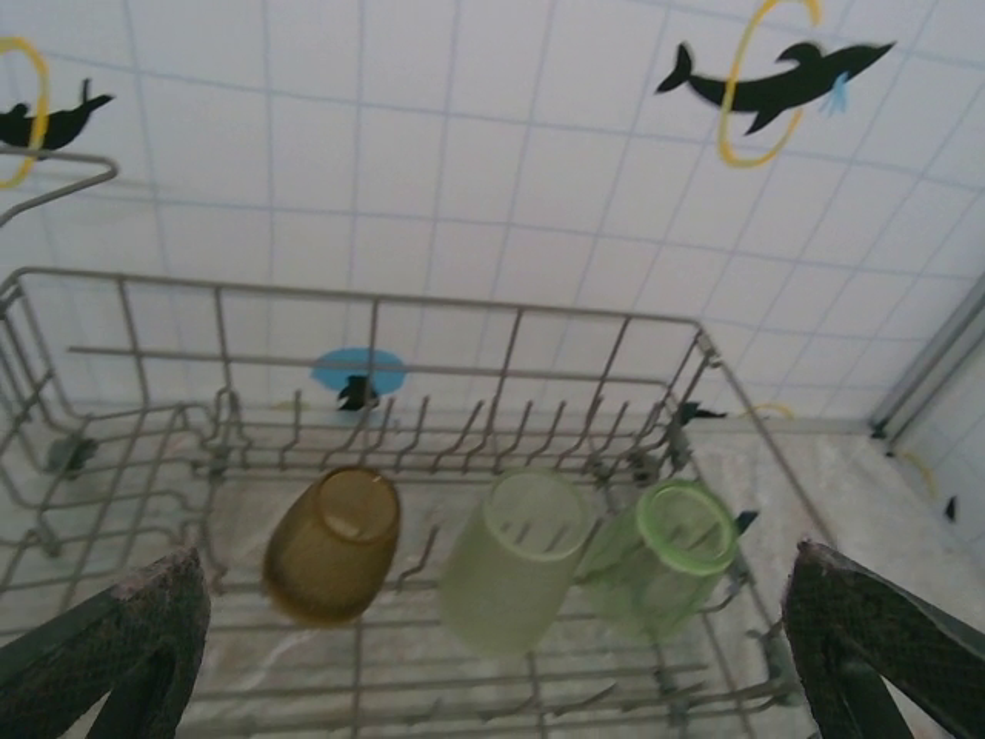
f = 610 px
(1) If the pale translucent green plastic tumbler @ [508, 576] is to end up where the amber cup is now, must it go left or right in the camera view?
Solution: left
(2) Does a push to the left in the image carry the amber cup toward or away from the pale translucent green plastic tumbler?
Solution: away from
